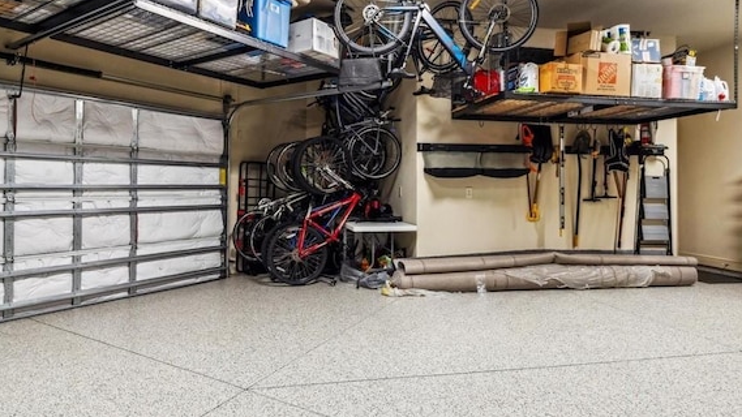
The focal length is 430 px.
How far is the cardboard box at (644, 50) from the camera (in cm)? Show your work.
Endpoints: (631, 50), (660, 50)
Physical size ≈ 29.8 cm
Apparent size = 660 − 631 = 29 px
Distance = focal length × physical size ÷ apparent size = 430 × 29.8 ÷ 29 = 441.9 cm
